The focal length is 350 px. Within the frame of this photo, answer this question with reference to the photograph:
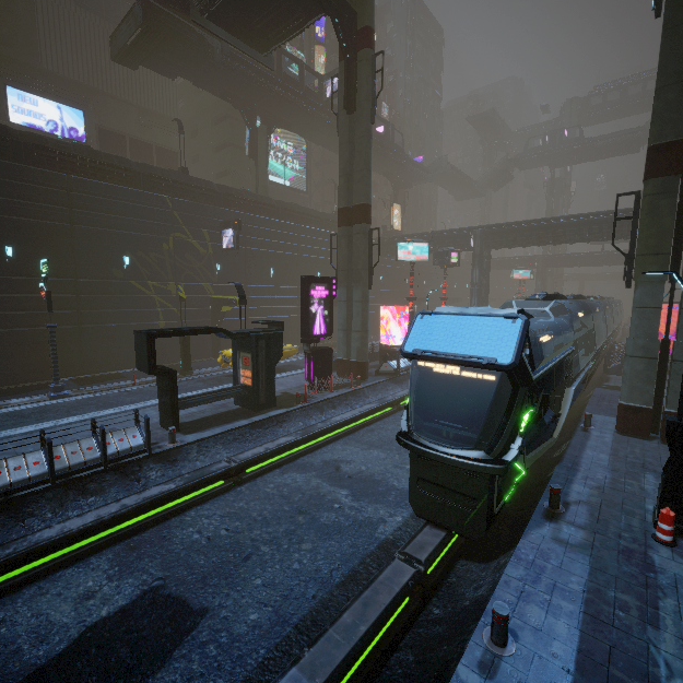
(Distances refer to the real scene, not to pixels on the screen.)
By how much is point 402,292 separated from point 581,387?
35.1 m

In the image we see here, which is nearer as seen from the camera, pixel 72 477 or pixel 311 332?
pixel 72 477

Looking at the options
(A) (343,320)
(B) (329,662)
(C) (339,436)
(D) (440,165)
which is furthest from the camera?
(D) (440,165)

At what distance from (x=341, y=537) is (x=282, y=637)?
288cm

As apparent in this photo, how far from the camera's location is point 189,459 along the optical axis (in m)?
11.9

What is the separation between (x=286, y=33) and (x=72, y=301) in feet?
66.3

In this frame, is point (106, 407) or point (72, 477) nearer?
point (72, 477)

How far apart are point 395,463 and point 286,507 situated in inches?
177

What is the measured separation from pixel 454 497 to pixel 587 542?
2755 millimetres

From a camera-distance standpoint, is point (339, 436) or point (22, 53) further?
point (22, 53)

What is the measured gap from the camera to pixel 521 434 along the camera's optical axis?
285 inches

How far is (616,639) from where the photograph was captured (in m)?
5.23

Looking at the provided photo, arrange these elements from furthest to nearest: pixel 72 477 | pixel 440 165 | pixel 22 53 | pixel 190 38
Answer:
pixel 440 165
pixel 22 53
pixel 190 38
pixel 72 477

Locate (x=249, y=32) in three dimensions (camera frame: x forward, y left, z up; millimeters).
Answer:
(20240, 5310, 17940)

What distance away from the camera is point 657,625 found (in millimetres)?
5456

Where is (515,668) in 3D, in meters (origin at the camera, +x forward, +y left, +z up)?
(4.83, -2.40, -4.51)

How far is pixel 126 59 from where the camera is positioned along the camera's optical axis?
26426 mm

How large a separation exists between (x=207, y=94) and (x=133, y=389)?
4233cm

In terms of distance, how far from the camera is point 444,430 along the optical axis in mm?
7830

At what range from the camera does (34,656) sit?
6.06 meters

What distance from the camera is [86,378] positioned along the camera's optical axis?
2109 centimetres

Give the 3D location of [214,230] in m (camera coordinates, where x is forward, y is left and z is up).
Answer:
(27.76, 10.03, 8.84)

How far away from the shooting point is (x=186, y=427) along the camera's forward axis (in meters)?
13.5
